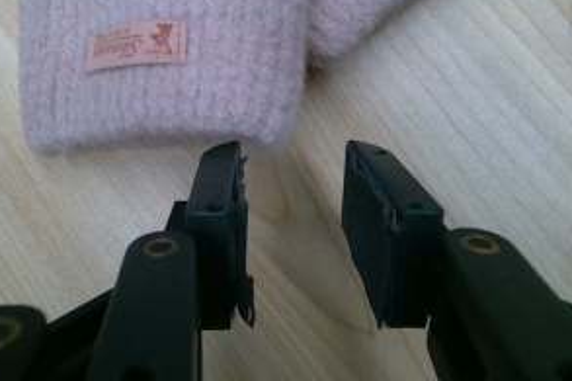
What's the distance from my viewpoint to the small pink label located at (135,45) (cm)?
10.0 centimetres
